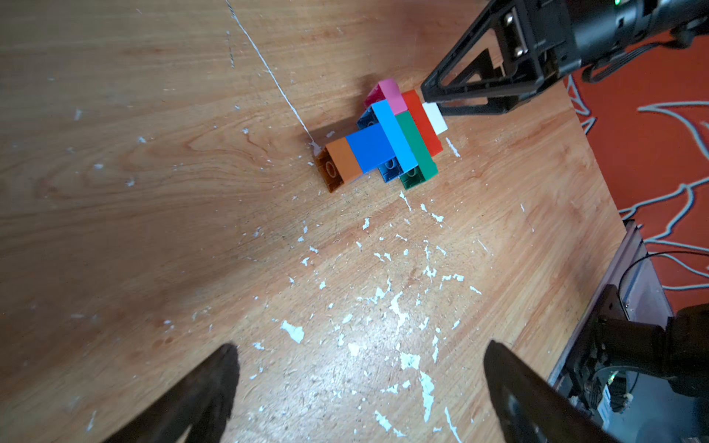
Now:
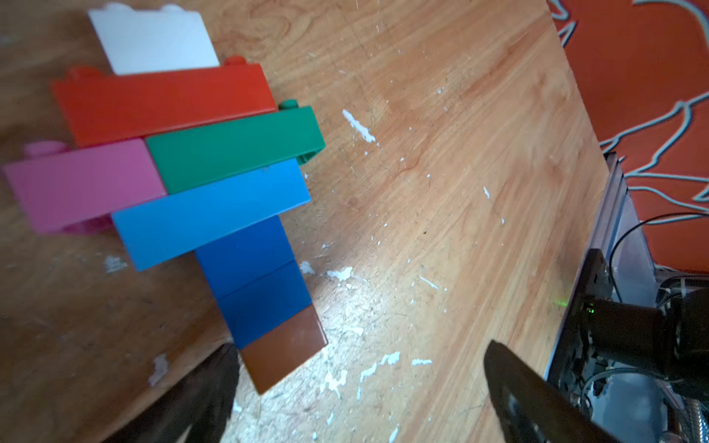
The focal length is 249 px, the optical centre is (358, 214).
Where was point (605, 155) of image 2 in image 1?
[624, 221]
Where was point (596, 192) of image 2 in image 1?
[613, 242]
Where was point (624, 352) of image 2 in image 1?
[631, 359]
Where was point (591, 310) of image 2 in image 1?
[603, 323]
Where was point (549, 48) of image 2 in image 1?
[572, 131]
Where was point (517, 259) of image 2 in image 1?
[542, 260]
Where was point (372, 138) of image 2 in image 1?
[458, 155]
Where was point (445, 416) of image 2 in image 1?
[487, 334]
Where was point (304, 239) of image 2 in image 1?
[424, 193]
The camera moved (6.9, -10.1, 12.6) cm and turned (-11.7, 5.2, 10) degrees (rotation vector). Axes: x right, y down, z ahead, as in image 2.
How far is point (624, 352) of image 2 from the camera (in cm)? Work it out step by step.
Match in image 1: (631, 359)
Lens distortion: small, but non-square pixels can throw off triangulation
Estimated depth ≈ 27.3 cm
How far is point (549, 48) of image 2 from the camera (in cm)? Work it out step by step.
Match in image 1: (572, 131)
Lens distortion: small, but non-square pixels can throw off triangulation
Estimated depth ≈ 34.9 cm
